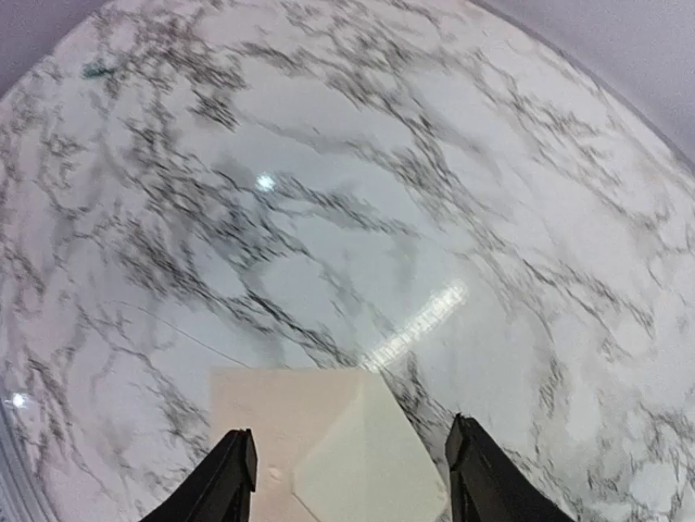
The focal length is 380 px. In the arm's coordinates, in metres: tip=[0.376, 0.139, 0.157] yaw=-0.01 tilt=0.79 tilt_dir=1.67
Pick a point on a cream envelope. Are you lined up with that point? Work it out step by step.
Cream envelope: pixel (343, 457)
Where the gripper would land if lowered vertically: (365, 410)
Gap right in the image ≈ -0.016 m
Gap up in the image ≈ -0.032 m
Image right, in the arm's axes = (cos(yaw), sin(yaw)) = (cos(-0.01), sin(-0.01)) = (1.000, -0.010)
Image up, in the arm's axes = (-sin(yaw), cos(yaw)) = (0.010, 1.000)
Move = gap right * image right + gap up * image up = -0.016 * (1.000, -0.010) + (-0.032) * (0.010, 1.000) = (-0.016, -0.032) m
Goal = tip + move = (0.376, 0.139) + (-0.016, -0.032) = (0.360, 0.107) m
Length of the move = sqrt((-0.016)^2 + (-0.032)^2) = 0.036 m
Lined up (within 0.02 m)? 0.036 >= 0.02, so no
